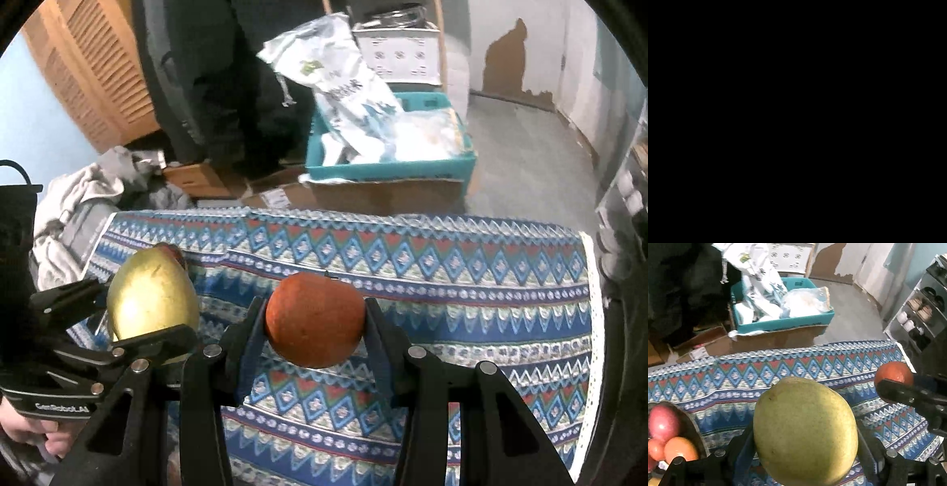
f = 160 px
Please tell me the depth of the pear at [806, 435] as seen from the camera. Roughly is fine.
Its depth is about 69 millimeters.
Please tell me the depth of the surface at [724, 412] as seen from the camera. Roughly is fine.
Its depth is about 253 millimeters.
Please tell me the depth of the surface at [783, 426] as seen from the camera. Roughly is fine.
Its depth is about 72 millimeters.
Please tell me the depth of the surface at [786, 421] as seen from the camera. Roughly is fine.
Its depth is about 73 millimeters.
Please tell me the depth of the surface at [695, 351] as seen from the camera. Roughly is fine.
Its depth is about 577 millimeters.
Please tell me the depth of the surface at [929, 345] as seen from the camera. Roughly is fine.
Its depth is about 677 millimeters.
Which is nearest the camera out of the surface at [824, 345] and the surface at [762, 319]?
The surface at [824, 345].
Length of the straight line joining the surface at [786, 421] and the pear at [806, 435]? Roughly is fine.
roughly 12 millimeters
